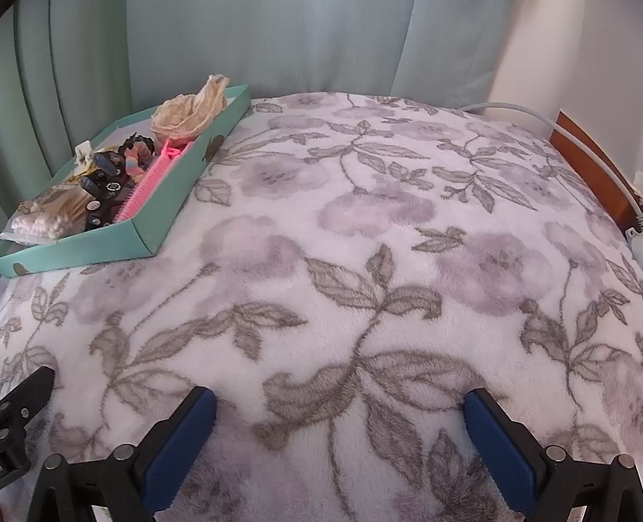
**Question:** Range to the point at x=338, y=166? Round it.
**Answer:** 22 centimetres from the camera.

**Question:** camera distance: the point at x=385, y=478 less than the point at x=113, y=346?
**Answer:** yes

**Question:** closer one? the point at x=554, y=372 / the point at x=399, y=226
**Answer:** The point at x=554, y=372 sits closer.

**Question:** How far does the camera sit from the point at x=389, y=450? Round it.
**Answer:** Close to 9 centimetres.

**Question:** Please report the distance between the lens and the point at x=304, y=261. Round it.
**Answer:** Estimated at 15 centimetres.

